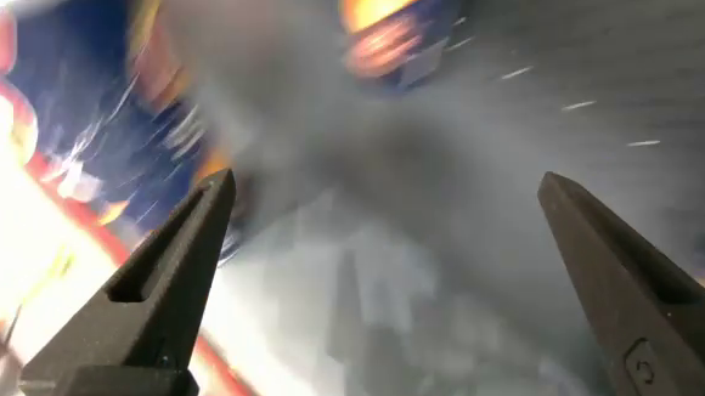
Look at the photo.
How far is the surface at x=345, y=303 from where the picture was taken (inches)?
11.7
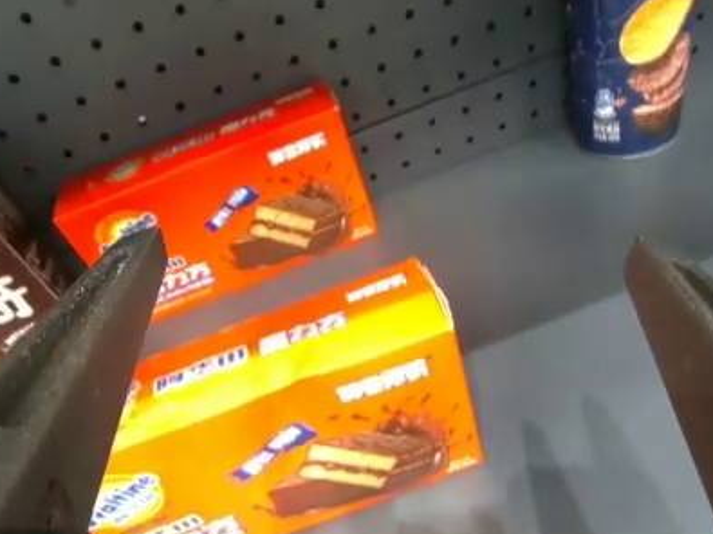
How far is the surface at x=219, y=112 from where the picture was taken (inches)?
14.4
